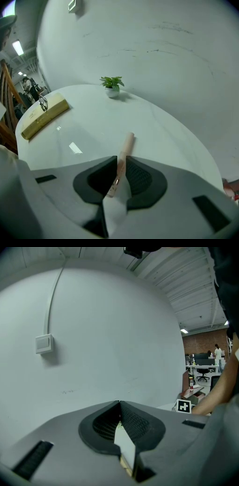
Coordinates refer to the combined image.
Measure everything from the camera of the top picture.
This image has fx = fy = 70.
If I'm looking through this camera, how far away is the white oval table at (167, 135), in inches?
The camera is 5.9 inches from the white oval table at (167, 135).
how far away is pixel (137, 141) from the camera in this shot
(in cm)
Maybe 14.9 centimeters.
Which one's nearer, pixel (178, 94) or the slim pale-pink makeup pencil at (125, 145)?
The closer one is the slim pale-pink makeup pencil at (125, 145).
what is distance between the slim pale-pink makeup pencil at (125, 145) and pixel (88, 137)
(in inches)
About 3.6 inches, straight-line.
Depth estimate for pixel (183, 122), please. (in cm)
Close to 22.8 centimeters.
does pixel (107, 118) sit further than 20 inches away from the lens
nope
